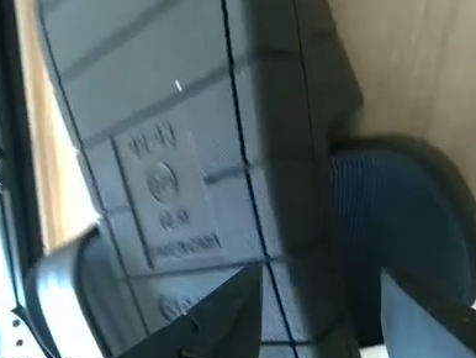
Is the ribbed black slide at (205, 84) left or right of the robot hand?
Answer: left
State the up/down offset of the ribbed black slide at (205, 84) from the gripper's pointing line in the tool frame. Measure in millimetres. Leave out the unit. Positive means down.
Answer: -51
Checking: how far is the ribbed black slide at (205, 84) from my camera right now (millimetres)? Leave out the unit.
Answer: 118
